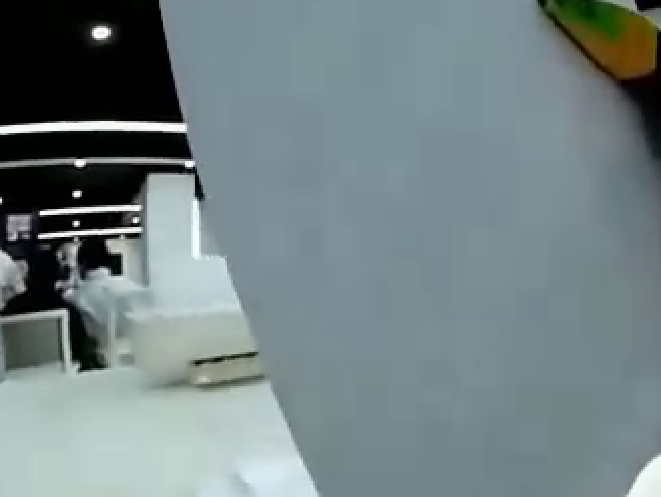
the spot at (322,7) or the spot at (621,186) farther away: The spot at (621,186).
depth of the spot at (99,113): 390.1 centimeters.
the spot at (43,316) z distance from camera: 177.9 centimeters.
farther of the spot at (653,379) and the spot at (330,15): The spot at (653,379).
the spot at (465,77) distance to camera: 13.3 centimeters.
